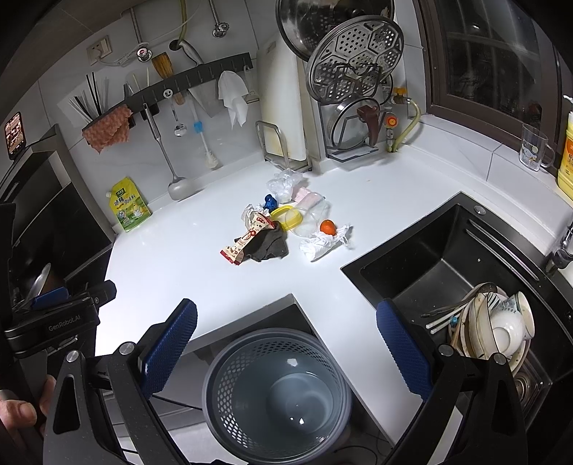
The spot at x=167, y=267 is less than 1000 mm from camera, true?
Yes.
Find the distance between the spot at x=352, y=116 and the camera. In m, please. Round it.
I'd say 0.49 m.
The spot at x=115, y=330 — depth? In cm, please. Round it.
I'd estimate 36 cm.
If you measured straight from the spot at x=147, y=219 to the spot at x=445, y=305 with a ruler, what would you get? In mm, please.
I'd say 989 mm.
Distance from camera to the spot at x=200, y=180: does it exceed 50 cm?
Yes.
